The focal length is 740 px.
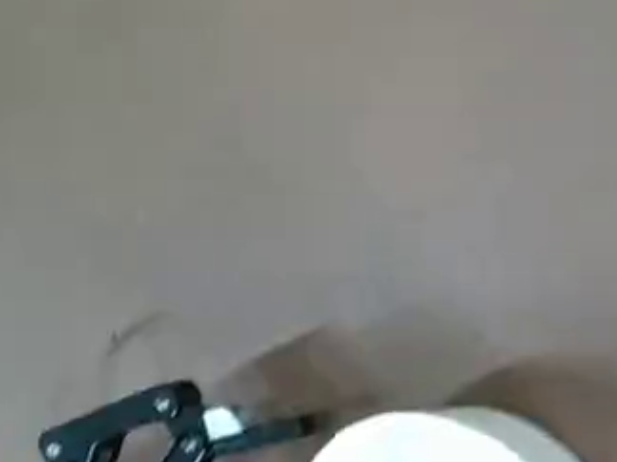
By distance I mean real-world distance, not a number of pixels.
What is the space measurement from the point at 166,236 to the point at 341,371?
11.8 centimetres

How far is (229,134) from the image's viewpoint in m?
0.340

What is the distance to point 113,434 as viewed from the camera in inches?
12.04

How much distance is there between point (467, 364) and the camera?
0.269 meters

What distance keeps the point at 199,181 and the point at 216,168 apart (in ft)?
0.044

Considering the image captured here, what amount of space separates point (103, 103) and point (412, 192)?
0.187 metres

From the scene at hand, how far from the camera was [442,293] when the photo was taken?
274 mm

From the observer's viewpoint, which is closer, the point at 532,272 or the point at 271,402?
the point at 532,272

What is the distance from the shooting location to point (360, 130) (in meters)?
0.293

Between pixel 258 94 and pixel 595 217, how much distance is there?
0.156m

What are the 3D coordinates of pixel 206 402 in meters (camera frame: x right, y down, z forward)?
(-0.049, 0.085, 0.369)

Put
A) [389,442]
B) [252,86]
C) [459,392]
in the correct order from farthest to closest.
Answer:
[252,86]
[459,392]
[389,442]

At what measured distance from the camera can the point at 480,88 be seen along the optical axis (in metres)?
0.257

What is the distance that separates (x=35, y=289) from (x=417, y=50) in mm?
288

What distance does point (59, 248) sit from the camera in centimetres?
43.5

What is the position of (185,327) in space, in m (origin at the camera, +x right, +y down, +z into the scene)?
(-0.059, 0.048, 0.372)

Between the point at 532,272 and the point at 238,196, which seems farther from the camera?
the point at 238,196

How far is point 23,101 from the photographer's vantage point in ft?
1.449

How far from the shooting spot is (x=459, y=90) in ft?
0.862

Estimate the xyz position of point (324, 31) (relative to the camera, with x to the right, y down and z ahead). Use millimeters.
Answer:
(8, -77, 300)

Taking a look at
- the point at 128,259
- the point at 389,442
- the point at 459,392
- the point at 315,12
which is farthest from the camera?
the point at 128,259

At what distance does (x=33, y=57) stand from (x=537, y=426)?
0.330 m

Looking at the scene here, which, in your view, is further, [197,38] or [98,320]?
[98,320]
